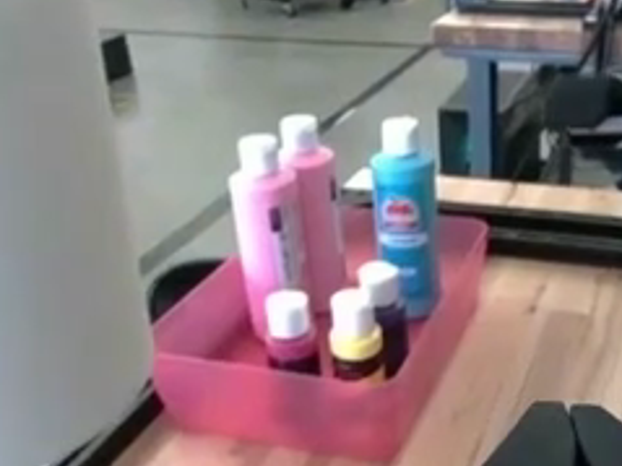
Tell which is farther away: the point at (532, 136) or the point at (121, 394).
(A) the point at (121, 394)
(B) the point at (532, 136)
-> B
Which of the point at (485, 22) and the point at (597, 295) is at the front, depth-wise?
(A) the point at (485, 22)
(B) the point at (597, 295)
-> B
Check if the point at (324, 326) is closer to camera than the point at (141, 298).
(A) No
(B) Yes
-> A
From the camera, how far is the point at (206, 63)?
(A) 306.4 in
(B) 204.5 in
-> B
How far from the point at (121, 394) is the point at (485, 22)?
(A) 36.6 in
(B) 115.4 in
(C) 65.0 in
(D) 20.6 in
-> C
